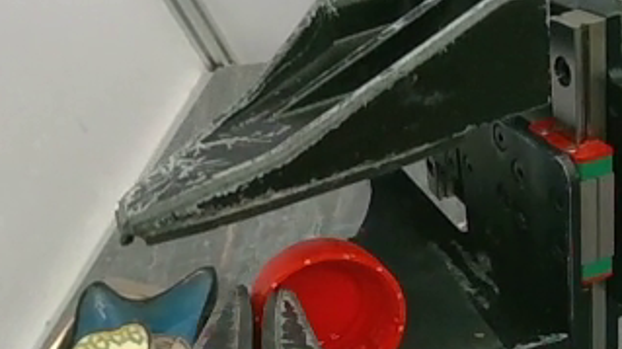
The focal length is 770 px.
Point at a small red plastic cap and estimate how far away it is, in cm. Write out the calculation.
Pixel: (351, 299)
Edges: (270, 261), (401, 339)
Span in pixels = sqrt((401 - 270)^2 + (339 - 261)^2) = 152 px
Real span: about 3.1 cm
Depth = focal length * real span / span in pixels = 770 * 3.1 / 152 = 15.7 cm
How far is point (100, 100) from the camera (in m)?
0.839
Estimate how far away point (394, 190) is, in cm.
21.9
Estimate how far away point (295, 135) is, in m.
0.138
